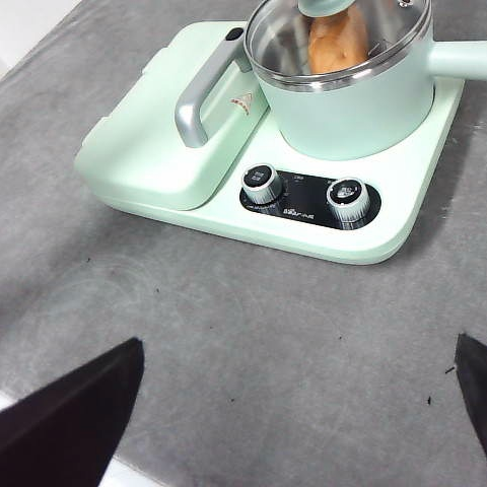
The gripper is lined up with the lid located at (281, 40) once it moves 0.6 inches left and 3.6 inches up.
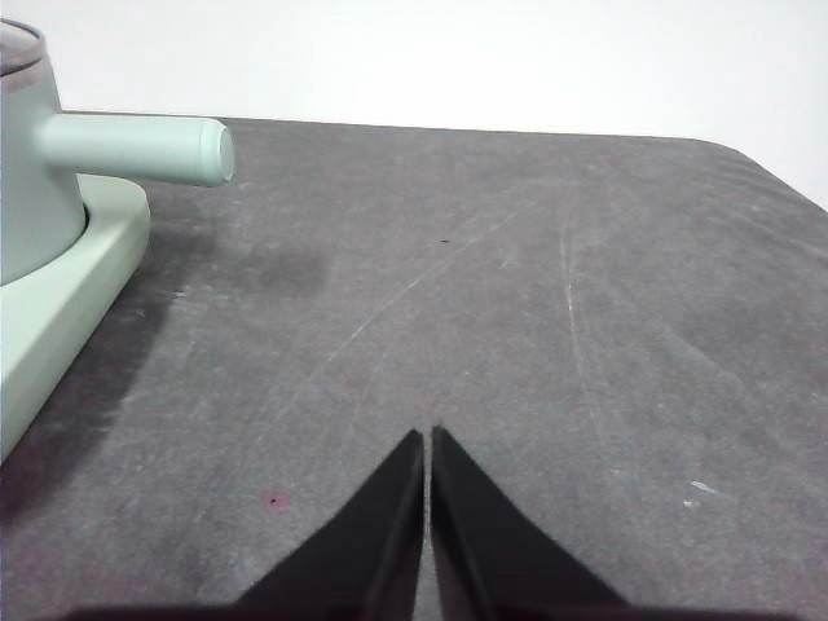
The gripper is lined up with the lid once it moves 7.4 inches left and 3.6 inches up.
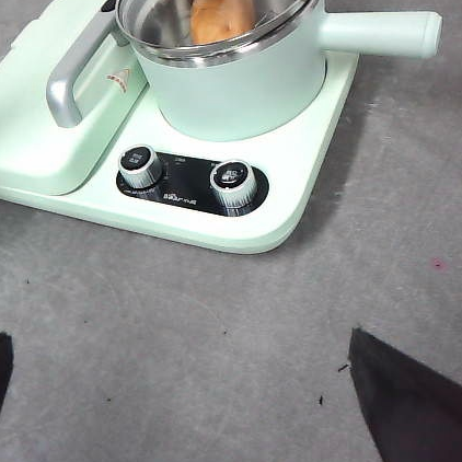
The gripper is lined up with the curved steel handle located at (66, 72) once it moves 3.8 inches left and 1.8 inches up.
